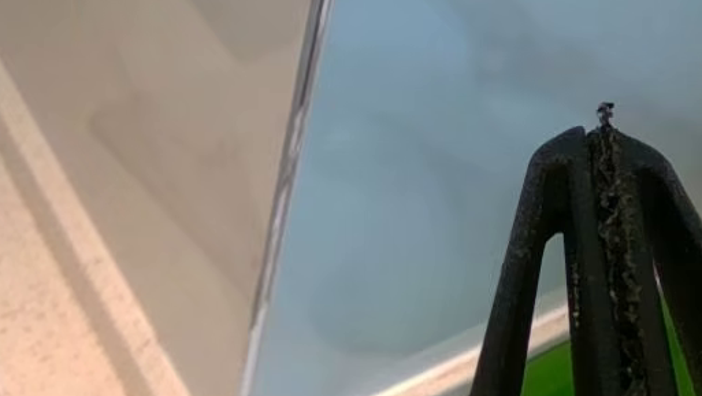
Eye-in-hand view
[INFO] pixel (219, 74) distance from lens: 0.327 metres
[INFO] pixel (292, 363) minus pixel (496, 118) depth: 0.074 metres
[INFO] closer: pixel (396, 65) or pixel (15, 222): pixel (396, 65)
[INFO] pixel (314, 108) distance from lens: 0.284 metres
